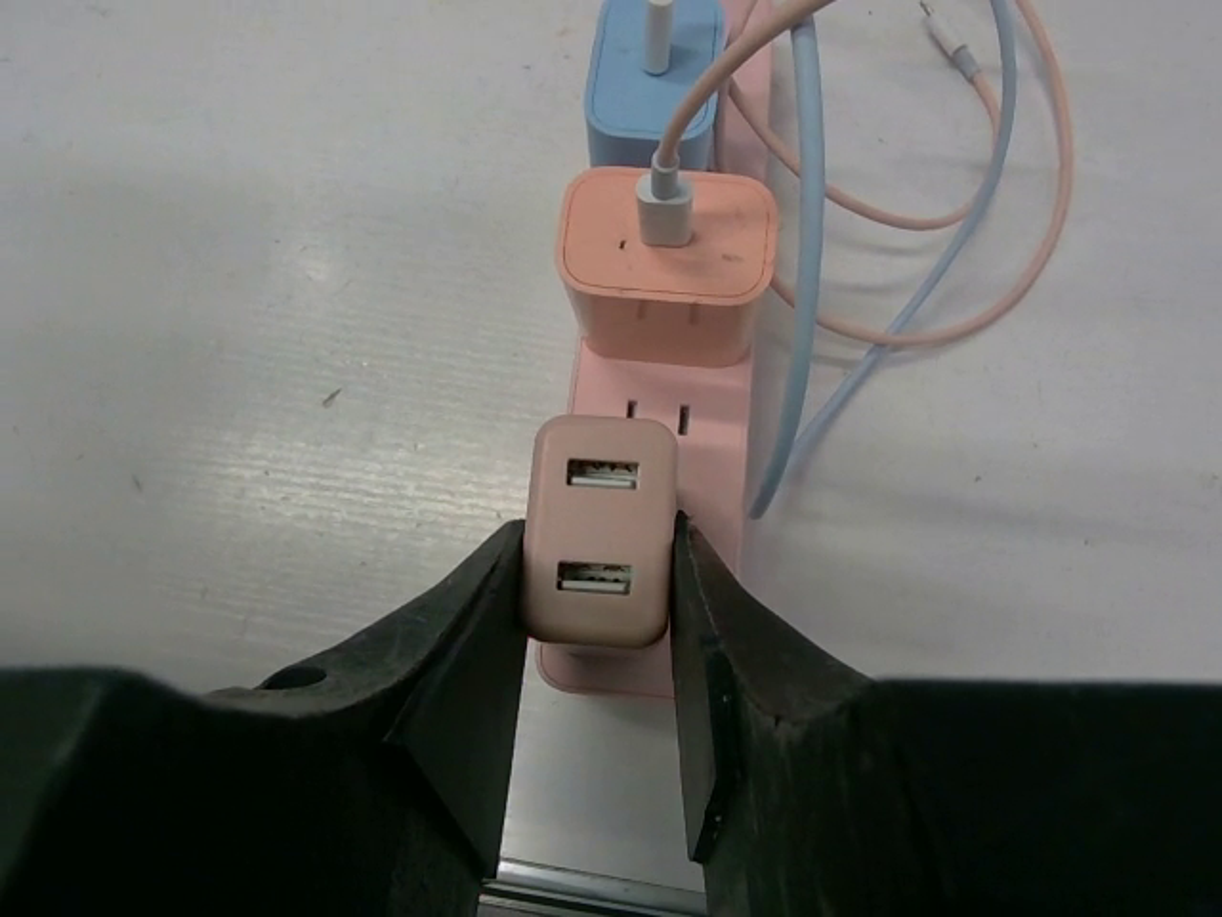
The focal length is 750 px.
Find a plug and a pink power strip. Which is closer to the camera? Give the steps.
Plug: at (604, 476), depth ≈ 13.2 cm
Pink power strip: at (697, 402), depth ≈ 18.0 cm
Compare the depths: 13.2 < 18.0
Closer to the camera: plug
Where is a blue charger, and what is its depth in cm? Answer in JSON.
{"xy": [631, 104], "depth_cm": 15.5}
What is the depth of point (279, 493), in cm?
20.7
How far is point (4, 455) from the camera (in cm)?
21.3
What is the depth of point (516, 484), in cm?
20.5
